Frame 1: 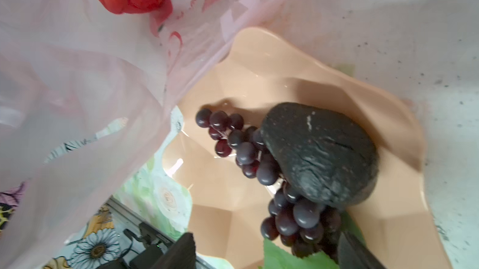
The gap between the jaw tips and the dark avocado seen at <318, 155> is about 5.1 cm.
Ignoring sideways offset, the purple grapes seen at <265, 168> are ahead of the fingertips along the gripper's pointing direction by 7.0 cm.
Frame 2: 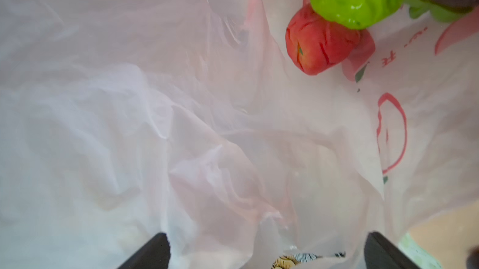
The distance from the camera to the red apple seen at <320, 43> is 19.8 cm.
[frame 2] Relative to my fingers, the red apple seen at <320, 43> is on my right.
